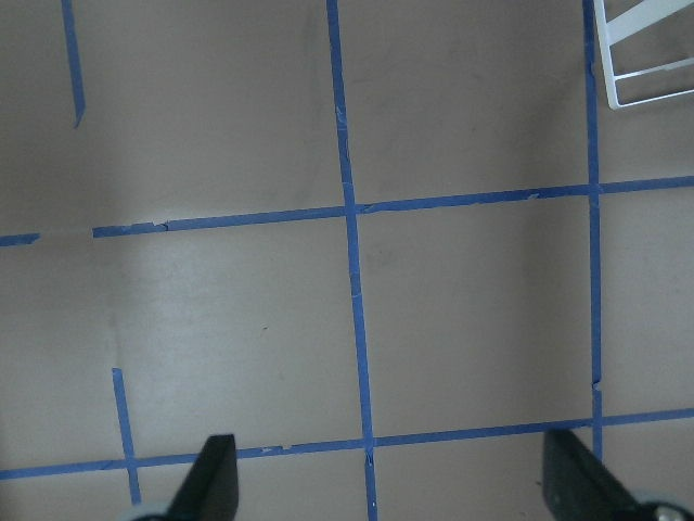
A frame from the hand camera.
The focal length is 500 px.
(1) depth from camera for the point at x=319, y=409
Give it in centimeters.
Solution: Around 51.5 centimeters
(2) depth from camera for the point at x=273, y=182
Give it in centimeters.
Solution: Around 48.4 centimeters
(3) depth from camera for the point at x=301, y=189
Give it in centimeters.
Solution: Around 48.6 centimeters
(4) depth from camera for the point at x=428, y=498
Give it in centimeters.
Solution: Around 53.0 centimeters
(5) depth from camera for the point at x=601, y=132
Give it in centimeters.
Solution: Around 48.3 centimeters
